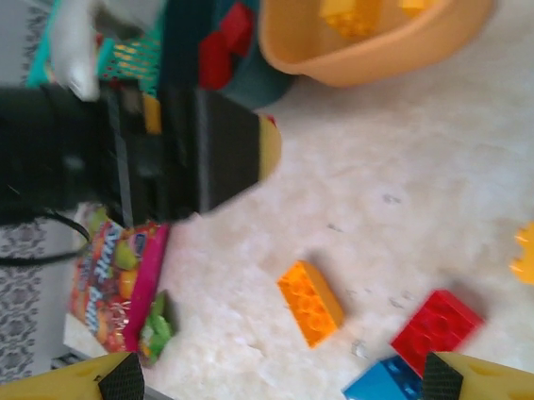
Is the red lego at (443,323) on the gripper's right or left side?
right
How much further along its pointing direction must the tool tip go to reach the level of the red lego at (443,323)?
about 104 mm
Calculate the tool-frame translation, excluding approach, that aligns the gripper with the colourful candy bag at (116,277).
left by 210 mm and down by 188 mm
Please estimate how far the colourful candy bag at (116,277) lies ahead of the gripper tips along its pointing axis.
about 332 mm
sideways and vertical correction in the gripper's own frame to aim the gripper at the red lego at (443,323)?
right by 96 mm and down by 72 mm
